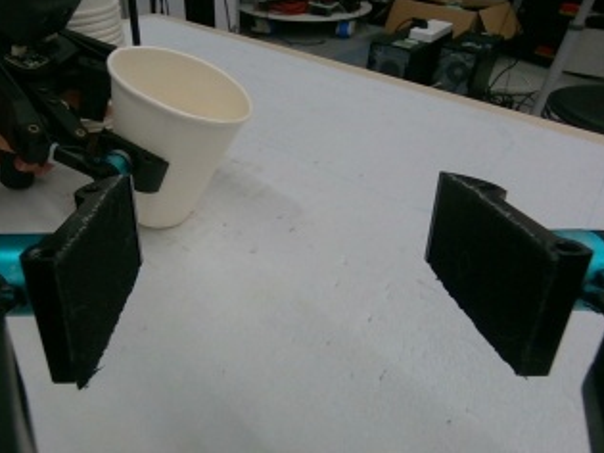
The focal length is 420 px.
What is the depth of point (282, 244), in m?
0.264
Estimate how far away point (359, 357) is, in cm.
20.1
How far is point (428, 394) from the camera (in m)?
0.187
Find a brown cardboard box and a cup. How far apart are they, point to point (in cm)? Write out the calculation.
Brown cardboard box: at (476, 14), depth ≈ 192.0 cm
Cup: at (175, 125), depth ≈ 21.5 cm
Gap across the image ≈ 142.0 cm
Depth gap = 192.0 - 21.5 = 170.5 cm
Total distance = sqrt(gap across the image^2 + depth gap^2) = sqrt(142.0^2 + 170.5^2) = 221.9 cm
